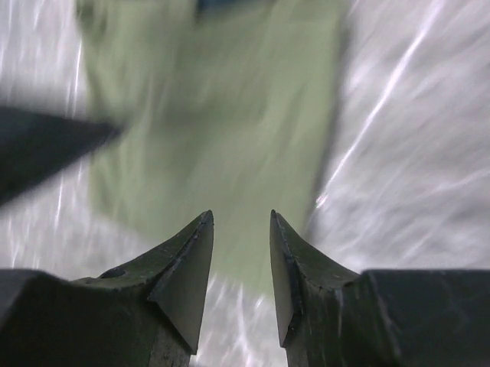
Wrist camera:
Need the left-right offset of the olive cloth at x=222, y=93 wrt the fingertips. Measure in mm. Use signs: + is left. 19
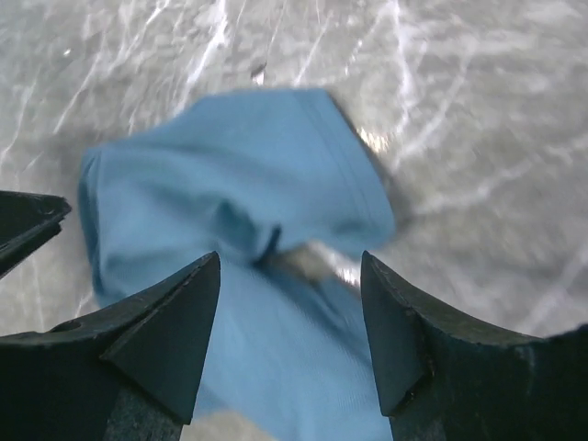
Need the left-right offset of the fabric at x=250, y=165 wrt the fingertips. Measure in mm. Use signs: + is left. 26
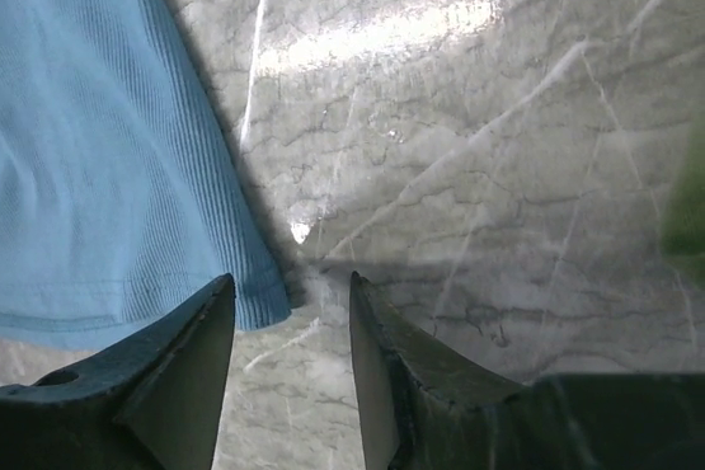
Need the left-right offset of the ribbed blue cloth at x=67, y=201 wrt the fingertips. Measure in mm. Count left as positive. 101
